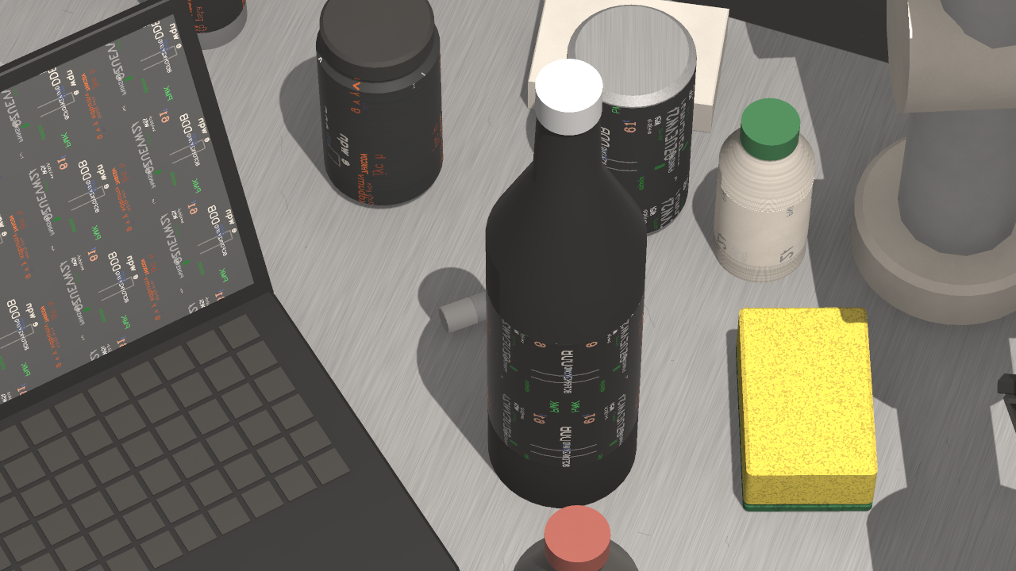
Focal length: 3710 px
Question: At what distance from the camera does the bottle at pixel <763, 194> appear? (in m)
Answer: roughly 1.89 meters

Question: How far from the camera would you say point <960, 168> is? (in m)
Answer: roughly 1.86 meters

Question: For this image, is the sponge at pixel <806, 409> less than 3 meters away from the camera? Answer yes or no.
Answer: yes

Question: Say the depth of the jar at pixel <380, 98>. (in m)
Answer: roughly 1.90 meters

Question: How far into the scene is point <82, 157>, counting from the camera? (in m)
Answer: roughly 1.84 meters

